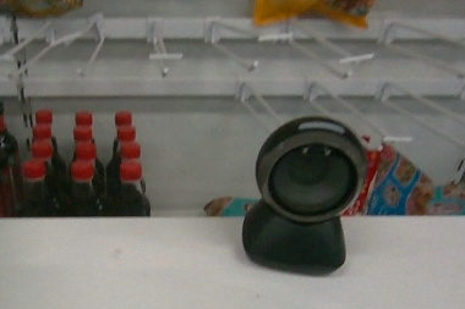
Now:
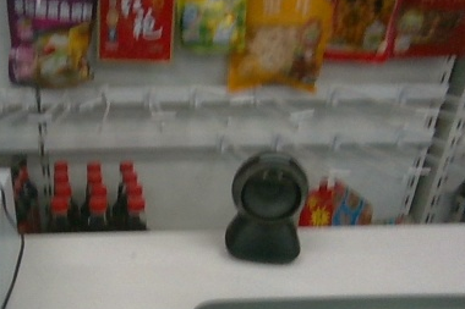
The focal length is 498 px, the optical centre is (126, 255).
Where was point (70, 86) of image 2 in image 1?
[53, 14]
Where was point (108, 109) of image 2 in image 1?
[101, 45]
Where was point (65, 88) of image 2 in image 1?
[48, 17]
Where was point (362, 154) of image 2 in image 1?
[414, 108]
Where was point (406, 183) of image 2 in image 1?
[463, 144]
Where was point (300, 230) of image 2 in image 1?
[345, 224]
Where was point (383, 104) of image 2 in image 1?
[449, 44]
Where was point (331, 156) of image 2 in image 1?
[375, 110]
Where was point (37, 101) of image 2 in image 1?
[13, 34]
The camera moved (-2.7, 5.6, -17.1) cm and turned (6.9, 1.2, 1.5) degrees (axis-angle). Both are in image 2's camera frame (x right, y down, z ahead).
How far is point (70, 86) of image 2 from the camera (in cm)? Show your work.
Match in image 1: (53, 14)
Lens distortion: small
With the camera's turn undone = (53, 14) rotated by (-6.9, -1.2, -1.5) degrees = (41, 86)
Parallax in x = 41 − 70 = -29 px
Pixels from centre = 41 − 126 = -85 px
Depth = (focal length × move right − pixels from centre × move ahead) / parallax = (498 × (-2.7) − (-85) × (-17.1)) / (-29) = (-1344.6 − 1453.5) / (-29) = -2798.1 / (-29) = 96.5 cm
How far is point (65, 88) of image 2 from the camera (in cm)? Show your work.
Match in image 1: (48, 17)
Lens distortion: small
With the camera's turn undone = (48, 17) rotated by (-6.9, -1.2, -1.5) degrees = (36, 88)
Parallax in x = 36 − 65 = -29 px
Pixels from centre = 36 − 126 = -90 px
Depth = (focal length × move right − pixels from centre × move ahead) / parallax = (498 × (-2.7) − (-90) × (-17.1)) / (-29) = (-1344.6 − 1539) / (-29) = -2883.6 / (-29) = 99.4 cm
